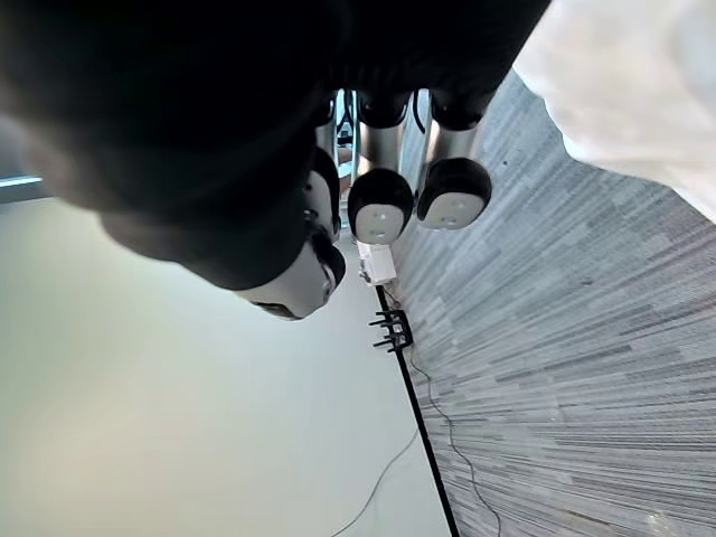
Looking at this photo, is point (518,282) farther from the camera than point (132,244)?
Yes
Looking at this photo, is point (564,307) farther from the camera than point (253,254)?
Yes
Looking at this photo, is point (501,44) farther from the camera than point (387,506)?
No
what depth is point (523,204) at
The depth is 108.9 cm.
